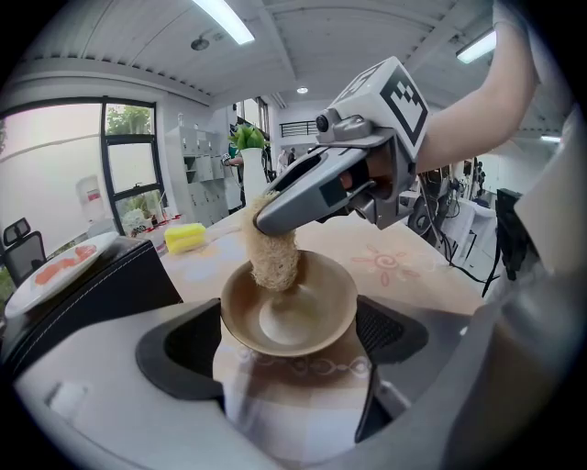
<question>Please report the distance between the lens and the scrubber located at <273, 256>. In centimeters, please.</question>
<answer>13.0cm</answer>
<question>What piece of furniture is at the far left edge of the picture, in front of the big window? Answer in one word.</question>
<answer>Chair</answer>
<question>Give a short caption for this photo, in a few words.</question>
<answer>Scrubbing a bowl with a loofah</answer>
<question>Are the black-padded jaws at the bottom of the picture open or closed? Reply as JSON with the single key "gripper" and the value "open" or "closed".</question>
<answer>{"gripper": "open"}</answer>
